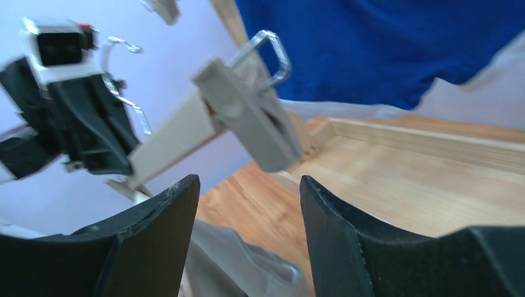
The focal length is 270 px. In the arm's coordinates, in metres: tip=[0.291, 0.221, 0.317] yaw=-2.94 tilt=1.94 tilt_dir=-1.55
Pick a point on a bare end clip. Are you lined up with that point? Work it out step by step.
Bare end clip: at (247, 117)
Where the gripper would land if lowered vertically: (249, 181)
Gap right in the picture: about 0.018 m
Gap up in the picture: about -0.011 m (as if seen from straight overhead; perspective puts the point's pixel above the landing spot)
Picture right, in the arm's axes = (cos(yaw), sin(yaw)) = (cos(-2.94), sin(-2.94)) = (-0.980, -0.200)
Picture up, in the arm's axes = (-sin(yaw), cos(yaw)) = (0.200, -0.980)
Move = gap right * picture right + gap up * picture up = 0.018 * (-0.980, -0.200) + (-0.011) * (0.200, -0.980) = (-0.020, 0.007) m
Goal = tip + move = (0.291, 0.221) + (-0.020, 0.007) = (0.271, 0.228) m
Length of the move = sqrt((-0.020)^2 + 0.007^2) = 0.021 m
Lined up (within 0.02 m)? 0.021 >= 0.02, so no
